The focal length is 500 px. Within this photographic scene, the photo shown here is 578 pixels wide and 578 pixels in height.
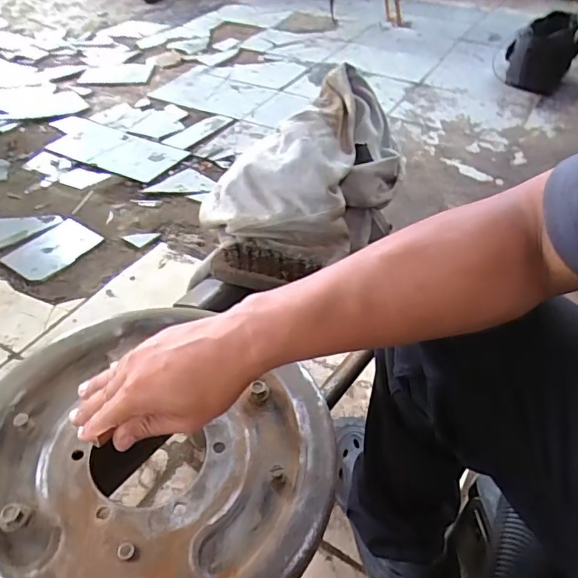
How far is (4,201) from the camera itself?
3.982 ft

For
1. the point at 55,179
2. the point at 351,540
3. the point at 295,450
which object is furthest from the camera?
the point at 55,179

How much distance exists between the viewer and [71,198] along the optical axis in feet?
4.153

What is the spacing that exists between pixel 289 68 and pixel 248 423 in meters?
1.506

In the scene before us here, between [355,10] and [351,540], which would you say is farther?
[355,10]

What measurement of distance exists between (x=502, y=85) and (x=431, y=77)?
7.94 inches

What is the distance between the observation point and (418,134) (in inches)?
53.76

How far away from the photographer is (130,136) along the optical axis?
144.2cm

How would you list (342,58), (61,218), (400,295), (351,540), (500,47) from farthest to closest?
(342,58) → (500,47) → (61,218) → (351,540) → (400,295)

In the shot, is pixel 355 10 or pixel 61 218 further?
pixel 355 10

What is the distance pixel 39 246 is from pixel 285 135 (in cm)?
79.0

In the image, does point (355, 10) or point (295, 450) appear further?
point (355, 10)

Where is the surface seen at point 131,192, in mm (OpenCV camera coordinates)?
(-395, -238, 1271)

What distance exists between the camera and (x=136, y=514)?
1.208ft

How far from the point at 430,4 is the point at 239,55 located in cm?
66.4

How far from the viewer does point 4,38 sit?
6.021ft

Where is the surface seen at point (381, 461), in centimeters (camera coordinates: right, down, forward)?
(10.2, 19.2, 53.9)

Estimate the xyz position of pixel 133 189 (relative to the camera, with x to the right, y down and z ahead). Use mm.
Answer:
(-394, -251, 1286)

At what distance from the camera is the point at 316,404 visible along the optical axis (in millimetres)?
427

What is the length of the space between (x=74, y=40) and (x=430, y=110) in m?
1.309

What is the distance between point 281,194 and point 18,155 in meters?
1.112

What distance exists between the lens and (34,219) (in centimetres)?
117.9

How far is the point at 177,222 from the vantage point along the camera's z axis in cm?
119.6
